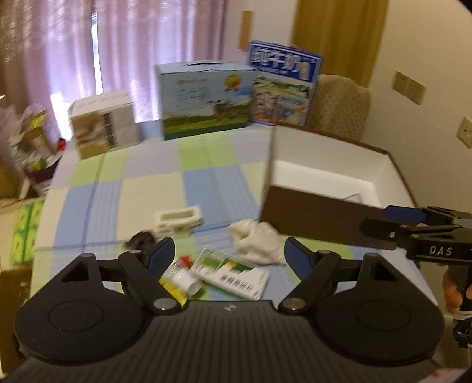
**Horizontal centring check: should the brown box at (325, 182) move left or right, with the camera held still?**
left

**Is the brown box at (325, 182) a place that the white cloth at (258, 244) reaches by moving closer to the camera or farther from the camera?**
farther

**Based on the photo, is the white cloth at (258, 244) too wide to grip with fingers that open to 5 centimetres?**
yes

**Looking at the picture, is the white cloth at (258, 244) down or up from the brown box at (325, 182)? Just say which.**
down

